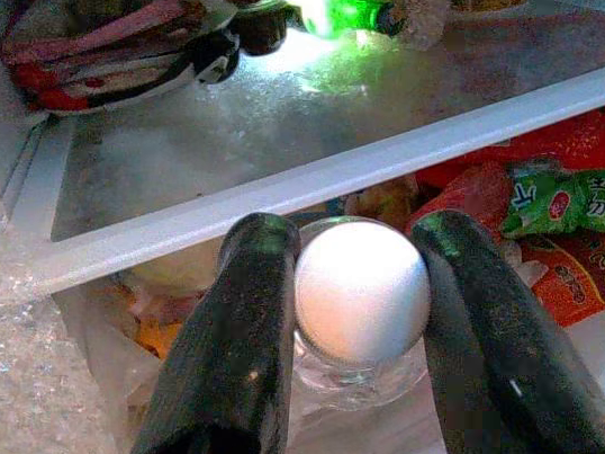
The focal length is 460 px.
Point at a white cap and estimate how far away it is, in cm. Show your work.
Location: (361, 275)
Endpoints: (362, 221), (362, 363)
Span in the image = 363 − 221 = 142 px
Physical span ≈ 2.7 cm
Depth = focal length × physical span / span in the image = 460 × 2.7 / 142 = 8.7 cm
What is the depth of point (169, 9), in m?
0.403
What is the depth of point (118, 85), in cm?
40.5
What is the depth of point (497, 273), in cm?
7.4
